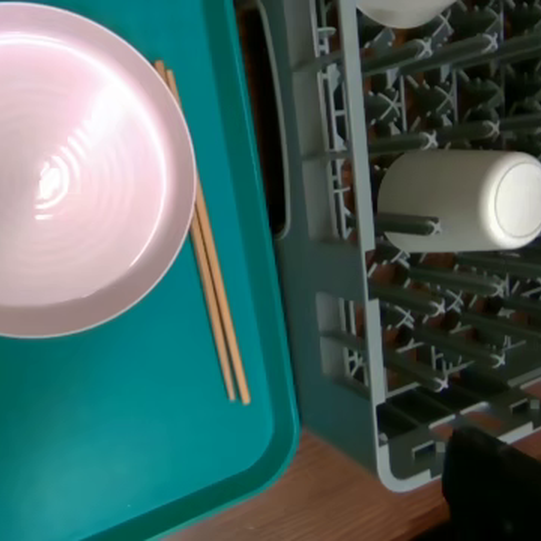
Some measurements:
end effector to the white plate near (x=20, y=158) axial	21.5 cm
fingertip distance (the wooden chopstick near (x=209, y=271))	24.8 cm
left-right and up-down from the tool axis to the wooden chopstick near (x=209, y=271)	Left 0.3 cm; down 7.7 cm
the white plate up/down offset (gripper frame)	Up 0.7 cm
